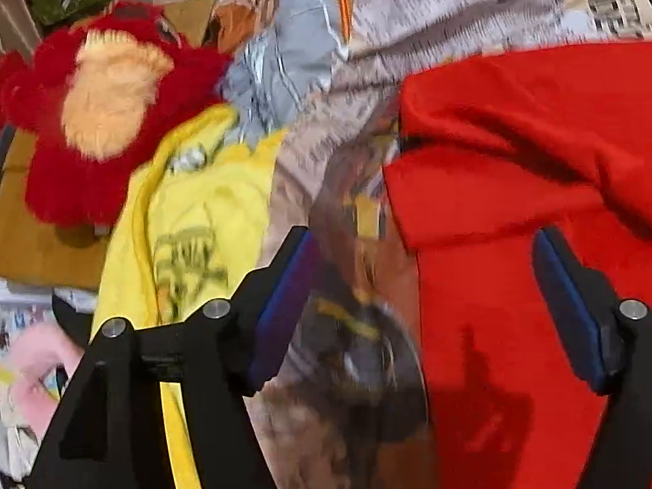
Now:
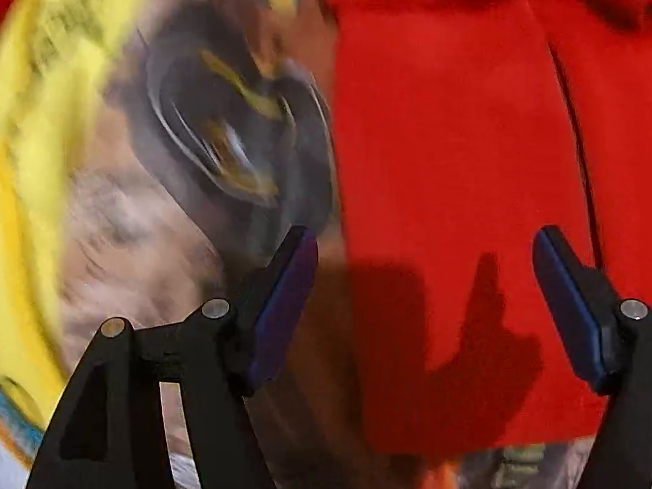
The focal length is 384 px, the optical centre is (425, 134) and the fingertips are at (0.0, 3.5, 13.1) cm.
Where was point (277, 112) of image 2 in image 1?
[377, 338]
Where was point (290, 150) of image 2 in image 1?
[391, 374]
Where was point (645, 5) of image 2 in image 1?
out of view
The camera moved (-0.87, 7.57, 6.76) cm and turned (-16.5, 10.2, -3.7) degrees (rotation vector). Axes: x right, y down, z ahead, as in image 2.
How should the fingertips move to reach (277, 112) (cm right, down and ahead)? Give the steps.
Same point in image 1: (377, 338)
Lens distortion: too large to triangulate
Depth by eye ≈ 18.0 cm
Right of the camera ≈ -7.3 cm
Down from the camera ≈ -1.1 cm
Offset = (right, down, depth) − fingertips = (-7.3, -1.1, 18.0) − (0.0, 3.5, 13.1) = (-7.3, -4.6, 4.9) cm
Is that point where the fingertips would close? no
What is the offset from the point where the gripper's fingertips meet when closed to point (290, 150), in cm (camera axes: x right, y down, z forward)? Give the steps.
Same point in image 1: (391, 374)
Lens distortion: too large to triangulate
Depth by eye ≈ 15.9 cm
Right of the camera ≈ -5.9 cm
Down from the camera ≈ 0.7 cm
Offset = (right, down, depth) − fingertips = (-5.9, 0.7, 15.9) − (0.0, 3.5, 13.1) = (-5.9, -2.8, 2.8) cm
Is that point where the fingertips would close? no
